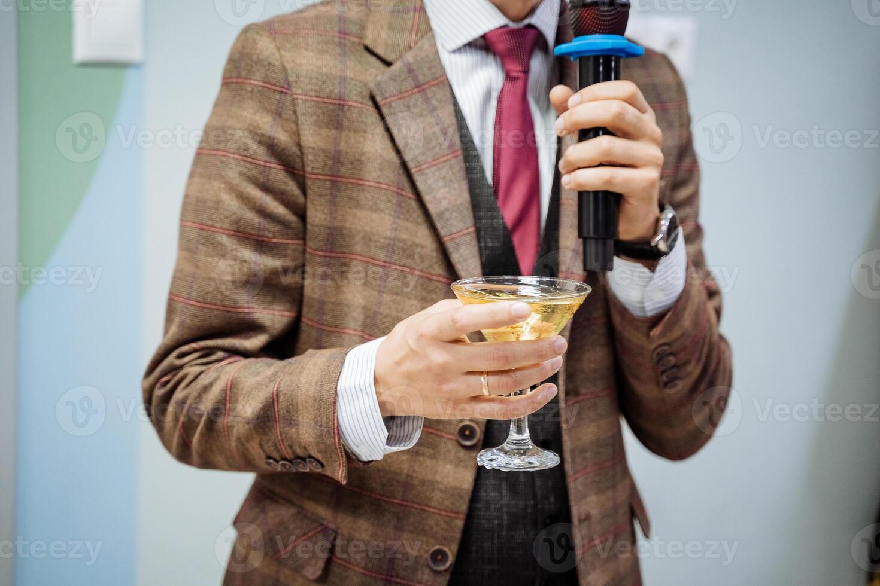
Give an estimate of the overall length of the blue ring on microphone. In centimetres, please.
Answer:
7.1 cm
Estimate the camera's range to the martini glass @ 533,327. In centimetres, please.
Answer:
84.0 cm
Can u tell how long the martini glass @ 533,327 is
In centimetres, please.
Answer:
15.0 cm
